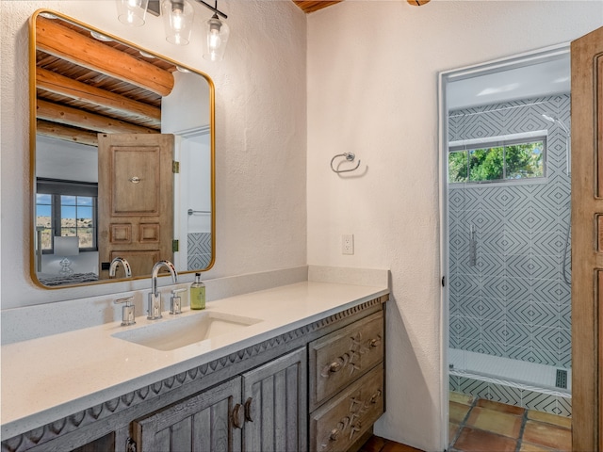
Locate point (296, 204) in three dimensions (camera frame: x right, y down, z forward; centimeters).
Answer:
(-3, -13, 236)

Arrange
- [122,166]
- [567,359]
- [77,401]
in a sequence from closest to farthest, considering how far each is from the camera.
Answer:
1. [77,401]
2. [122,166]
3. [567,359]

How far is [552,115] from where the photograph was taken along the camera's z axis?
10.4ft

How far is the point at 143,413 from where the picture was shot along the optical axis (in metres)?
0.94

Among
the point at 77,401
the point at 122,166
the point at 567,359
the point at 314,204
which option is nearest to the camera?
the point at 77,401

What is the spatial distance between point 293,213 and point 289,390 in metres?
1.14

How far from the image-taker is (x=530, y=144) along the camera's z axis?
3.26m

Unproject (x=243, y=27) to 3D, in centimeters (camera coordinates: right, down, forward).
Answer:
(-30, -101, 200)

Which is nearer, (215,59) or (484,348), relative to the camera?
(215,59)

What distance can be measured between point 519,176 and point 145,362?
3.30 metres

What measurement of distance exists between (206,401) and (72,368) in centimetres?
36

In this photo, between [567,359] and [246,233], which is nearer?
[246,233]

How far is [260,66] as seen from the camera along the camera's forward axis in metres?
2.11

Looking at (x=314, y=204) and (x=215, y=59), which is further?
(x=314, y=204)

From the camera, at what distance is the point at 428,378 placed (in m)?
2.04

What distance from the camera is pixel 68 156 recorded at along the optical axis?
1.30 meters

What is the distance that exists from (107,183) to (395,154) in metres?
1.43

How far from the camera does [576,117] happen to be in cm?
164

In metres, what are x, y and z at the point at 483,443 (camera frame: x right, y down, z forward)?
(1.00, 1.19, 2.14)

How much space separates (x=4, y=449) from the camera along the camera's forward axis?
0.71 meters

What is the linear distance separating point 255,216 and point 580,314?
1537mm

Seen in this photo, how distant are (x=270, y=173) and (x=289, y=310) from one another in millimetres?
877

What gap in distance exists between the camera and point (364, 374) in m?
1.91
